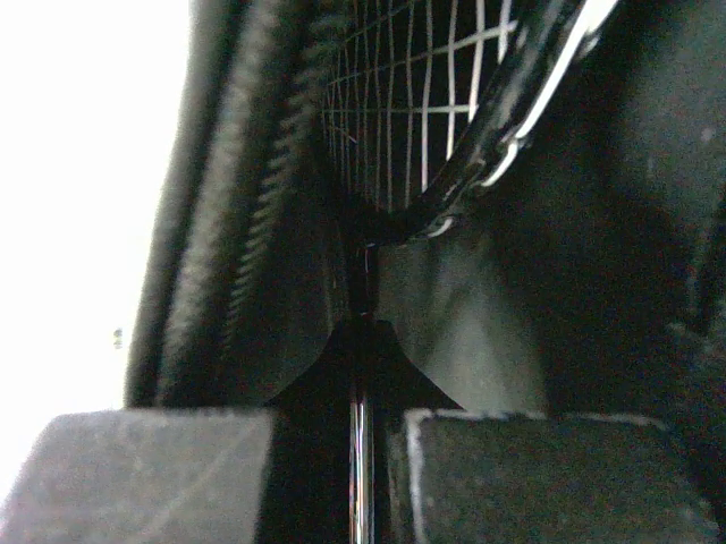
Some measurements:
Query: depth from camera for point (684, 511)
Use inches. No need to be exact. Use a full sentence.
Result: Point (684, 511) sits 1 in from the camera.
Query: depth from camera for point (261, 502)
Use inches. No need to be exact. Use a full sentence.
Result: Point (261, 502) sits 1 in from the camera.
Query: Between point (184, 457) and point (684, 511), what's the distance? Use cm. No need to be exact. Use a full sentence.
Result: The 3D distance between point (184, 457) and point (684, 511) comes to 3 cm.
